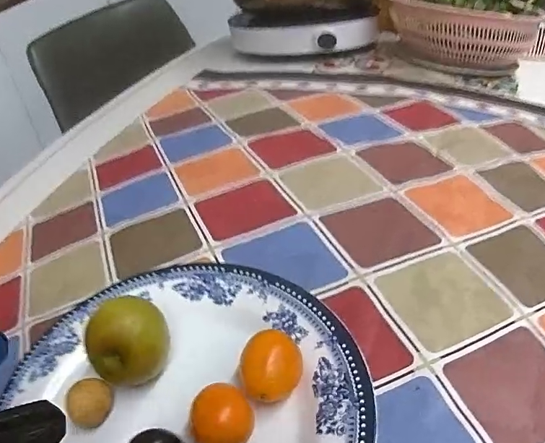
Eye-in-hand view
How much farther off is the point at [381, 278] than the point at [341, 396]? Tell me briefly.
The point at [381, 278] is farther from the camera than the point at [341, 396] by 7.7cm.
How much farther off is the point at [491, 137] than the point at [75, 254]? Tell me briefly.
The point at [491, 137] is farther from the camera than the point at [75, 254] by 7.6cm.
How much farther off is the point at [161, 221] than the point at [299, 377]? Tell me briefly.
The point at [161, 221] is farther from the camera than the point at [299, 377] by 15.4cm.
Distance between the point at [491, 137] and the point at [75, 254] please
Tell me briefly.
Taking depth into account, the point at [491, 137] and the point at [75, 254] are 41.3cm apart.
